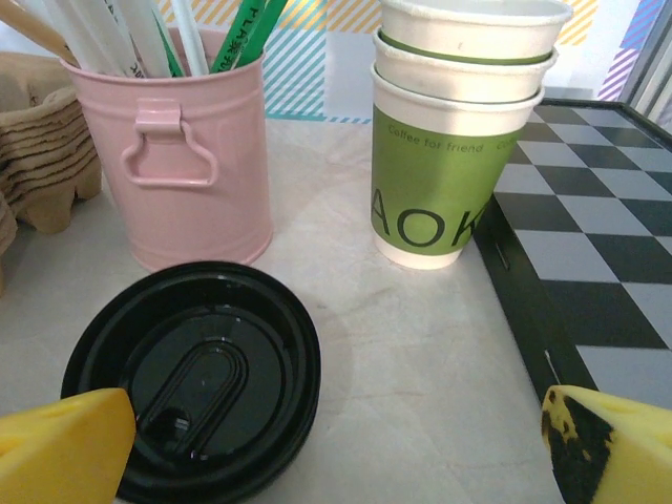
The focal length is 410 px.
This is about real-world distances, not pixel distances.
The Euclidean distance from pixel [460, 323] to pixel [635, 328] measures 7.9 centimetres.
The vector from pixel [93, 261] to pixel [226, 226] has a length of 9.3 centimetres.
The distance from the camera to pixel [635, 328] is 17.8 centimetres.
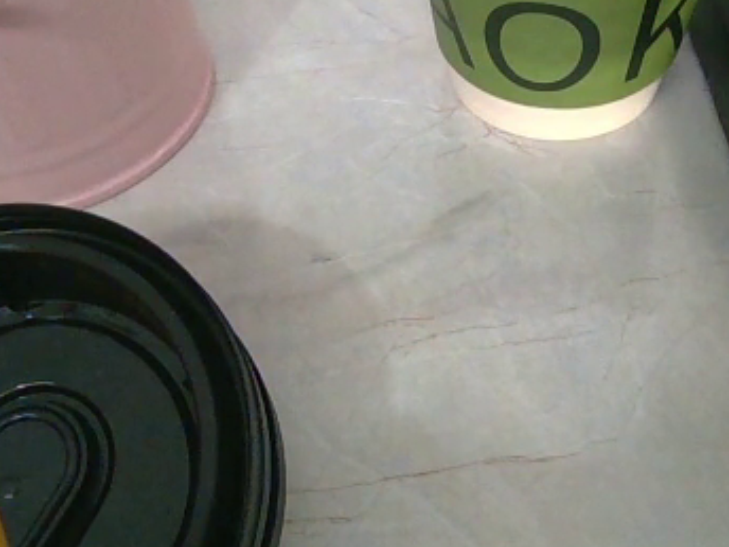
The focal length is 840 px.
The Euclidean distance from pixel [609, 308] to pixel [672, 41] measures 6.8 centimetres.
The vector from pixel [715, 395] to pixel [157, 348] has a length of 11.2 centimetres.
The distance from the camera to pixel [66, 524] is 14.3 centimetres.
